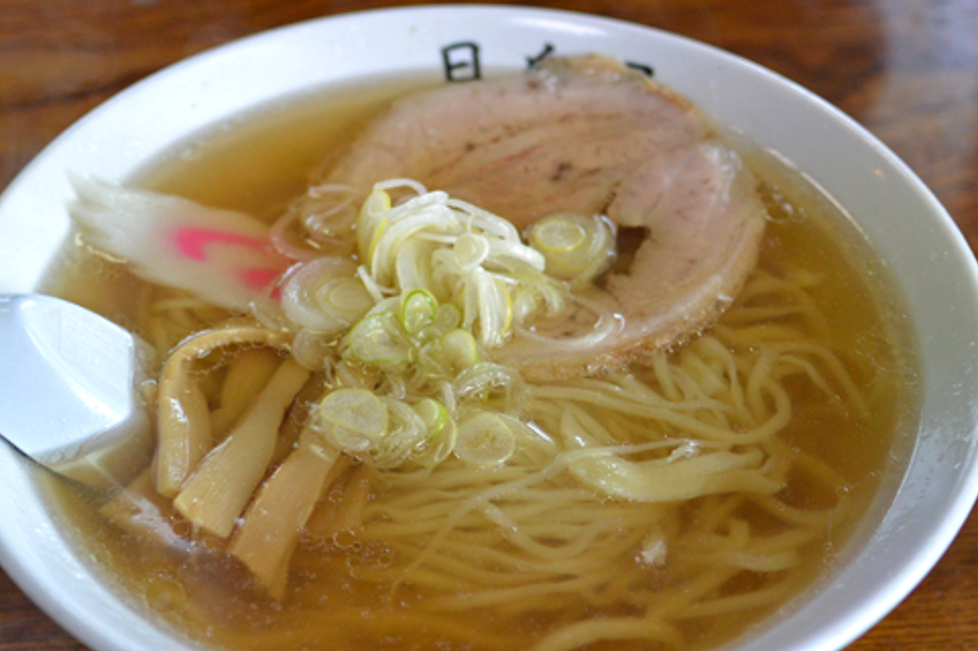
Prompt: 60 millimeters of clearance, enough for the chashu pork slice? Write 1 for yes and 0 for no.
Response: 0

Prompt: what depth is the bamboo shoot strip @ 240,456 at
Report lengths in millimetres.
Response: 186

Prompt: The bamboo shoot strip @ 240,456: how wide? Report lengths in millimetres.
Response: 9

Prompt: From where this photo was taken, how far away is the chashu pork slice? Report lengths in millimetres.
Response: 238

